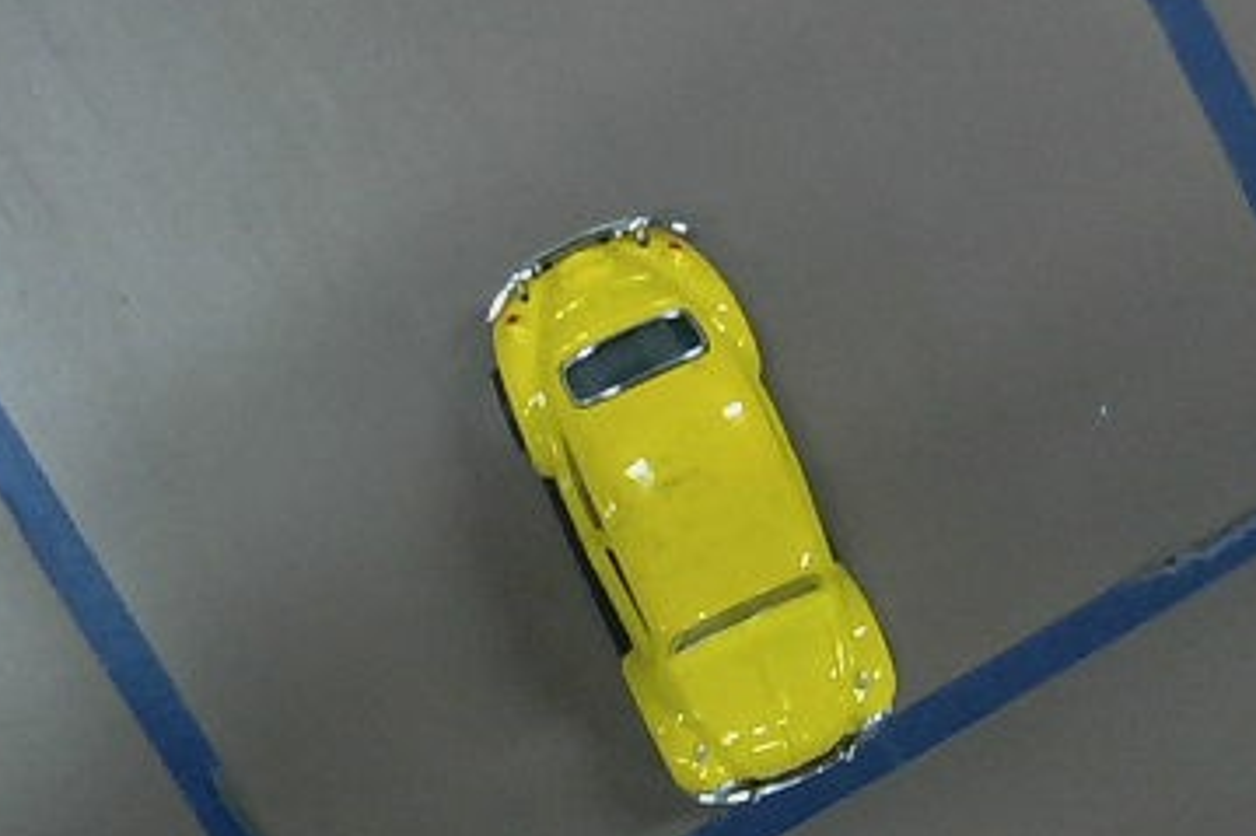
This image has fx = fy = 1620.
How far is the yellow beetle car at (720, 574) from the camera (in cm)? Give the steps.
Physical span ≈ 11.0 cm
Edge pixels: (569, 243), (810, 771)
Span in the image = √((810 - 569)² + (771 - 243)²) = 580 px
Distance = focal length × physical span / span in the image = 1620 × 11.0 / 580 = 30.7 cm
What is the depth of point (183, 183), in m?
0.309
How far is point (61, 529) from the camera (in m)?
0.316
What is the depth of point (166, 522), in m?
0.317
